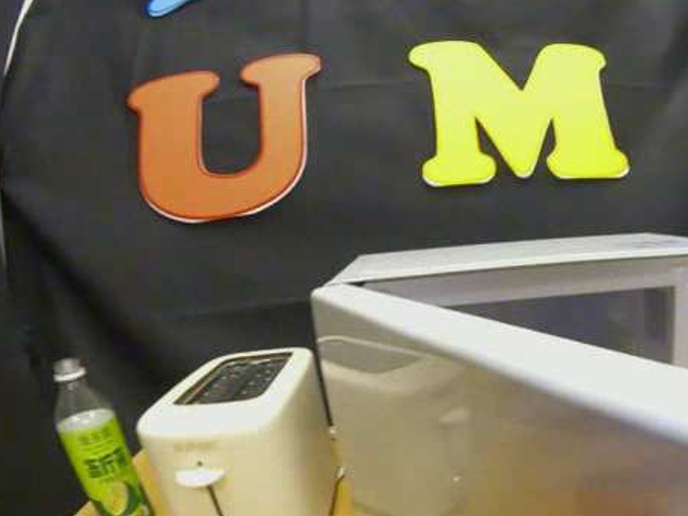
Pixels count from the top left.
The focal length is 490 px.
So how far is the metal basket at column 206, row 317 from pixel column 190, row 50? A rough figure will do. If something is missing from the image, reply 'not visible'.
not visible
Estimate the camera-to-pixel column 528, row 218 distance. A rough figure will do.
Estimated at 68 cm.
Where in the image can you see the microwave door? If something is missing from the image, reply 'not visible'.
column 587, row 454
